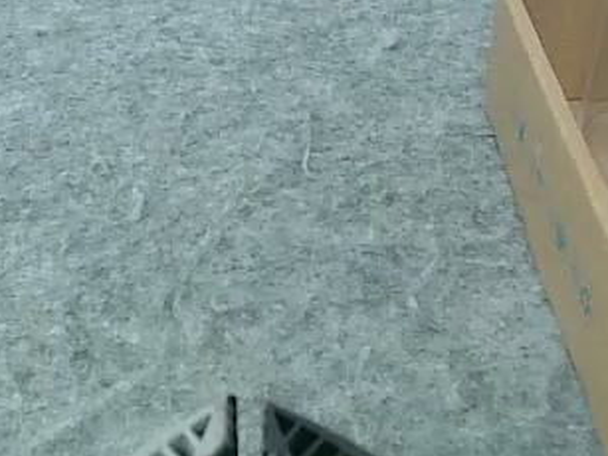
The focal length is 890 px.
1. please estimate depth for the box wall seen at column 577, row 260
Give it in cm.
Roughly 23.3cm
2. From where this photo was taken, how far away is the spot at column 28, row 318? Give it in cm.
Roughly 27.0cm
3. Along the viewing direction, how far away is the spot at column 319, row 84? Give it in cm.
Roughly 34.5cm
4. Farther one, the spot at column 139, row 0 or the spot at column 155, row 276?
The spot at column 139, row 0
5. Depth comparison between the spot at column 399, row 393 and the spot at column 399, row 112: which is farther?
The spot at column 399, row 112
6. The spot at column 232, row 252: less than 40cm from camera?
Yes
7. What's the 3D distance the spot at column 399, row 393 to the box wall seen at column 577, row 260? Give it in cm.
Roughly 6.0cm
